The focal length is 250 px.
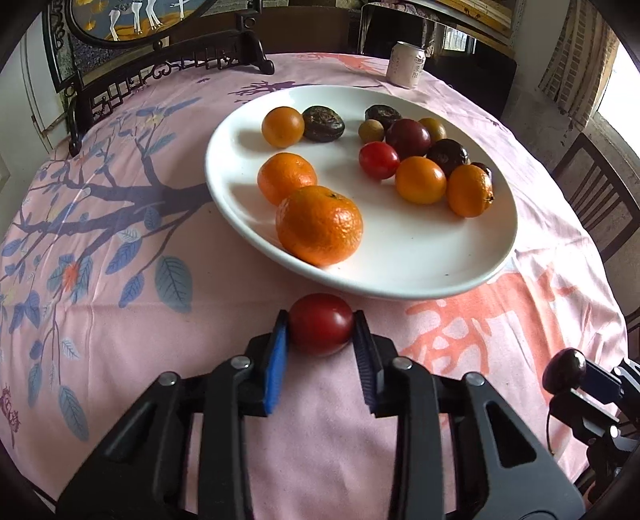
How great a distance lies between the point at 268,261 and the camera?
0.146 metres

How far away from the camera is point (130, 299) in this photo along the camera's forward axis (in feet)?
0.398

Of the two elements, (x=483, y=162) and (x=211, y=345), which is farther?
(x=483, y=162)

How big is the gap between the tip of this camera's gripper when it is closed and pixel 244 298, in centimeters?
4.4

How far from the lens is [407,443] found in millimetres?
45

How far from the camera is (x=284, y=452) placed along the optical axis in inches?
3.55

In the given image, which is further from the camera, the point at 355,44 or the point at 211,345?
the point at 355,44

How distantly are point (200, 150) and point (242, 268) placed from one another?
138 mm

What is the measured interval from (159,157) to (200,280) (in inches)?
6.23

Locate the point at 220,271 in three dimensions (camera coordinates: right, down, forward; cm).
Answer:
(-6.0, 1.1, 14.0)

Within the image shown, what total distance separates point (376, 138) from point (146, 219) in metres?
0.207

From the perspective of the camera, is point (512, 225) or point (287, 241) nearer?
point (287, 241)

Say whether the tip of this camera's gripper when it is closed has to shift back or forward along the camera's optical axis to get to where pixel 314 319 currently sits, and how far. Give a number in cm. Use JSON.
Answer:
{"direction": "back", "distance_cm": 2.5}

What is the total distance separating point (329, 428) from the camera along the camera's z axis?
9.9 centimetres

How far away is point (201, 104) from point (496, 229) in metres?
0.361

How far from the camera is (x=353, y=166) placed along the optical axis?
7.64 inches

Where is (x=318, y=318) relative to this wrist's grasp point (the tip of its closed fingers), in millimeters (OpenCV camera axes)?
(-1, -6, -24)

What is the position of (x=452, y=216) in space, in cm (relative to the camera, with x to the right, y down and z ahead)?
(10.6, -3.0, 17.5)

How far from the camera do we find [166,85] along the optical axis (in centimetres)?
32.9

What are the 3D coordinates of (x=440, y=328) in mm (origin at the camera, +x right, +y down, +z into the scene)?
(74, 45, 133)

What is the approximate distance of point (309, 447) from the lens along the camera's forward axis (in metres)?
0.093

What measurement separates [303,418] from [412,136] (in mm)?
215

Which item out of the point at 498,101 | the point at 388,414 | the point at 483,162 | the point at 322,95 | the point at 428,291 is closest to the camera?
the point at 388,414

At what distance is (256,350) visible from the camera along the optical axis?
0.090 m

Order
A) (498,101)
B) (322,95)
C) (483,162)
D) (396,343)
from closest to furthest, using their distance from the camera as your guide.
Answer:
(396,343) → (483,162) → (322,95) → (498,101)

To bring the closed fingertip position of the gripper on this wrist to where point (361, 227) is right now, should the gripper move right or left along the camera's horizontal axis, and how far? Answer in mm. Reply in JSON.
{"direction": "right", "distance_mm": 21}

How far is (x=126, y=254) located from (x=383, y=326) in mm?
180
